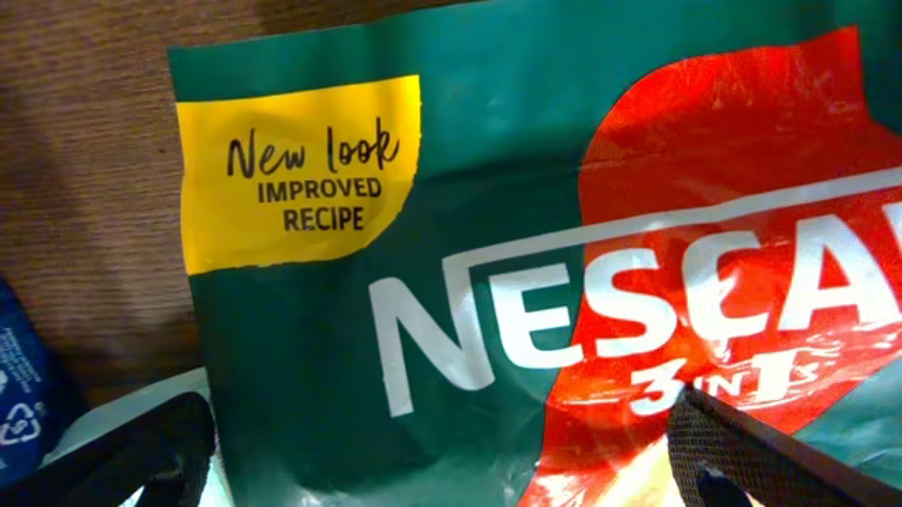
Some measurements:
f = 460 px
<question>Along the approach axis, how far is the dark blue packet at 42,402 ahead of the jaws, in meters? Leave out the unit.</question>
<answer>0.031</answer>
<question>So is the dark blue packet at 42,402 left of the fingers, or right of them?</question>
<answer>left</answer>
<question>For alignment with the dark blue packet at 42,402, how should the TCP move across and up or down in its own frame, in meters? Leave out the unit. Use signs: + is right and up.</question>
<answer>[-0.121, -0.027]</answer>
